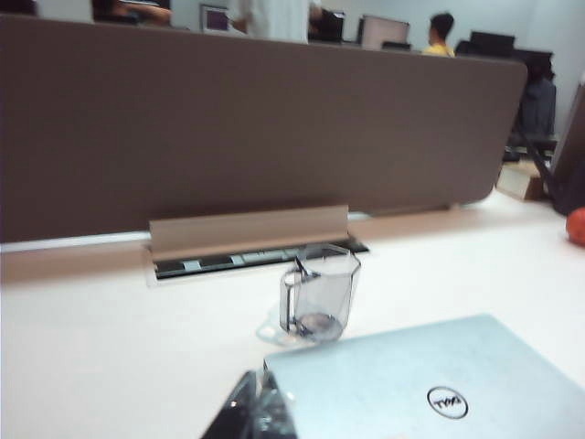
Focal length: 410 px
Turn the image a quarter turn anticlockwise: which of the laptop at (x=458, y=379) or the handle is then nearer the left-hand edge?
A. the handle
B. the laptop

A.

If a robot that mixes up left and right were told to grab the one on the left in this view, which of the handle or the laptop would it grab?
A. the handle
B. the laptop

B.

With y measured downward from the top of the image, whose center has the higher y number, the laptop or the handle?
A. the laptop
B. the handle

A.

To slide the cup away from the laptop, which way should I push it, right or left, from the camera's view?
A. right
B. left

B.

